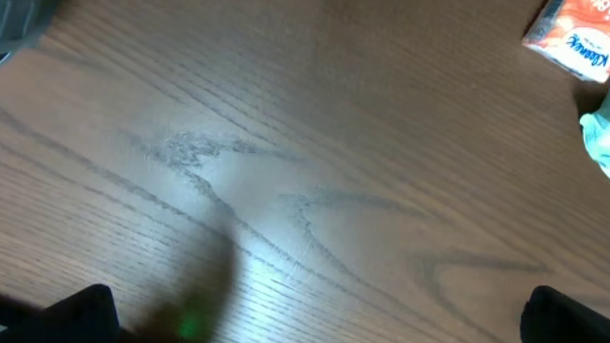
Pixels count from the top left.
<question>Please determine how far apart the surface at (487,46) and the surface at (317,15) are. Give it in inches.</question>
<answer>Looks like 4.6 inches.</answer>
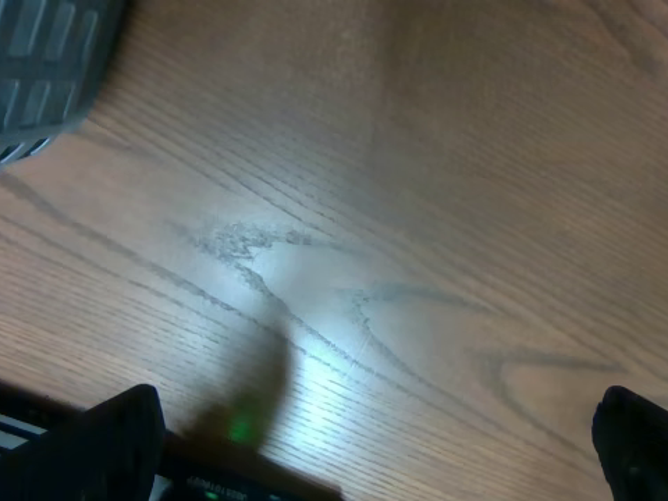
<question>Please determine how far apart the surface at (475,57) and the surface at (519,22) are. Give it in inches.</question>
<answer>Looks like 1.3 inches.</answer>
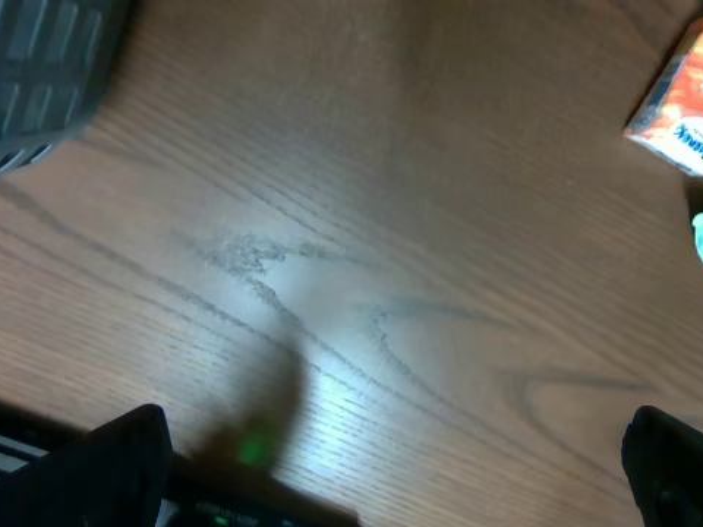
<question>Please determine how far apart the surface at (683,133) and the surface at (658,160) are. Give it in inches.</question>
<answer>Looks like 1.4 inches.</answer>
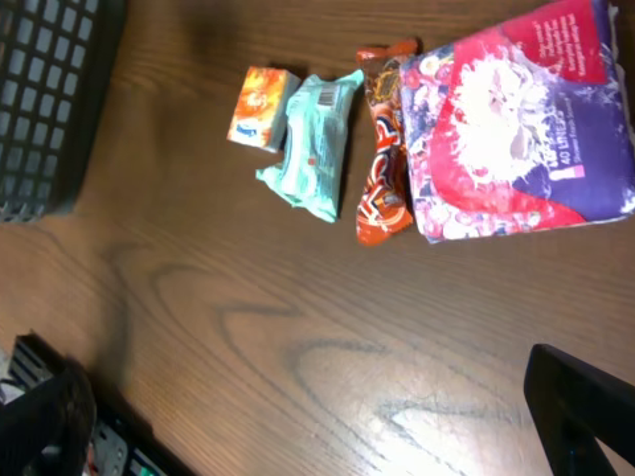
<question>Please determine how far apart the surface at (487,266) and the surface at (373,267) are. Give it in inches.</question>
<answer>Looks like 3.4 inches.</answer>
